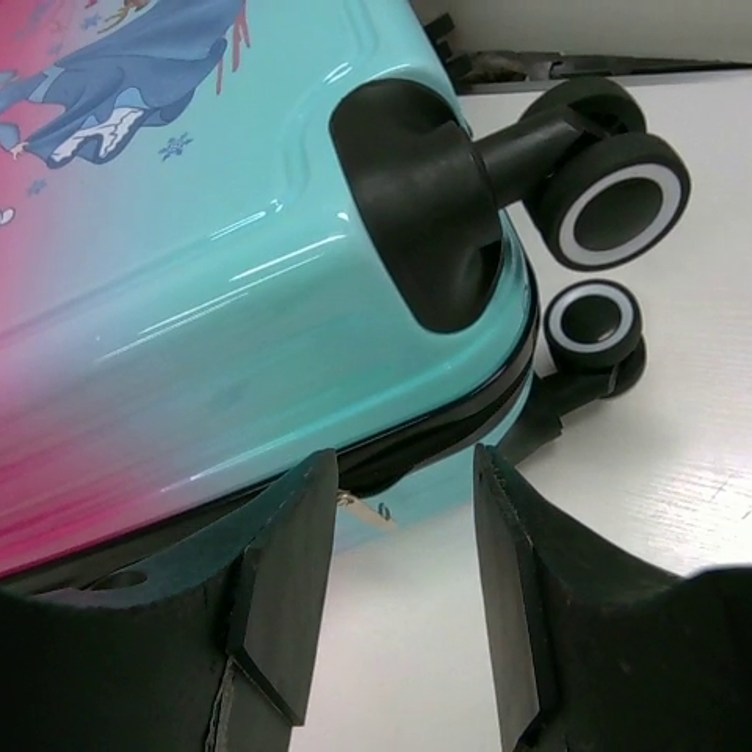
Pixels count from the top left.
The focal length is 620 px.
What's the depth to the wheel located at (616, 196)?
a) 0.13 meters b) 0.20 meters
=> b)
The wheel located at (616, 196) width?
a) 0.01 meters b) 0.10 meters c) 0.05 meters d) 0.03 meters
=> c)
